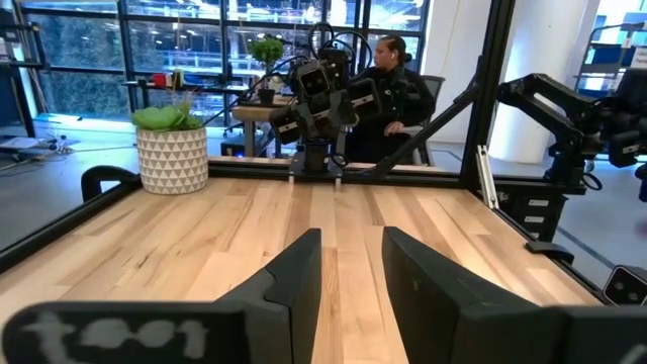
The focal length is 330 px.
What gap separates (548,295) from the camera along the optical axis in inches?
15.90

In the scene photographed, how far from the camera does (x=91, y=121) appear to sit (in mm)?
4108

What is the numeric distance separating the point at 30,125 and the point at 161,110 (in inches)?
172.40

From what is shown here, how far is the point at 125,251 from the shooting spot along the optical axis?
1.476ft

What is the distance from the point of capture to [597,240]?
2576mm

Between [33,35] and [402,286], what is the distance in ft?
16.963

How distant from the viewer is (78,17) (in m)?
3.760

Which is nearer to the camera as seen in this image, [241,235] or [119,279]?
[119,279]

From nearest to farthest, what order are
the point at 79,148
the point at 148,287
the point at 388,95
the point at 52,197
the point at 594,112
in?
the point at 148,287 → the point at 594,112 → the point at 388,95 → the point at 52,197 → the point at 79,148

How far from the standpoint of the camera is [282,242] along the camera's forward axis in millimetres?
498

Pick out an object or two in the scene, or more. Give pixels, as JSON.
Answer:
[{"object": "person", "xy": [394, 71]}]

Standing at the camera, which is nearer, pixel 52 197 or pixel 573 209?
pixel 52 197

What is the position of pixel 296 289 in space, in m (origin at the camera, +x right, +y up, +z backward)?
(-0.006, -0.021, -0.065)

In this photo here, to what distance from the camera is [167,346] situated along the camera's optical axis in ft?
0.119

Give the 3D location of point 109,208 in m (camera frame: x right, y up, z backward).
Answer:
(-0.380, -0.041, -0.572)

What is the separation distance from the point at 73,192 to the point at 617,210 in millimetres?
4996

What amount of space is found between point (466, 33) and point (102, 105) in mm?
4552

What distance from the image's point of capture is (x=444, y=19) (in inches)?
151.35
